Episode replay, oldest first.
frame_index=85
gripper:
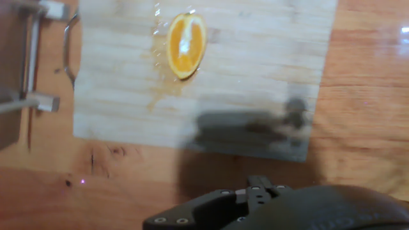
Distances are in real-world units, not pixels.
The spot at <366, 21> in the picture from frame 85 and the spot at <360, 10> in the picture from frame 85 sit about 0.013 meters from each other.
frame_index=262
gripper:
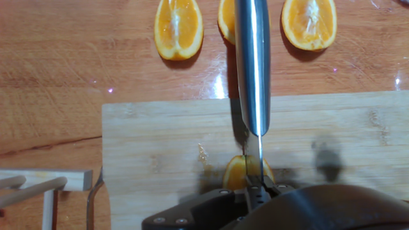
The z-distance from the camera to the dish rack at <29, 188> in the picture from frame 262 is 0.236 meters.
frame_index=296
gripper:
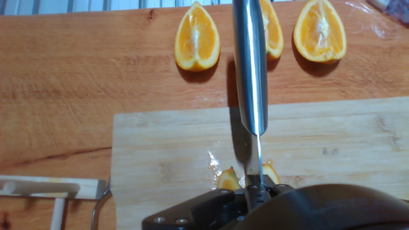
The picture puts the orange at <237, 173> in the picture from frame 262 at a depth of 0.273 meters.
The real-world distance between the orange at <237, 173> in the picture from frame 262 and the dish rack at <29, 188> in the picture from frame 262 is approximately 0.177 meters.
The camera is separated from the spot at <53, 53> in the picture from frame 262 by 0.320 meters.
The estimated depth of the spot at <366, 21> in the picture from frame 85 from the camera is 0.287 meters.
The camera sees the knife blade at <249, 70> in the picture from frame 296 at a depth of 0.202 meters.
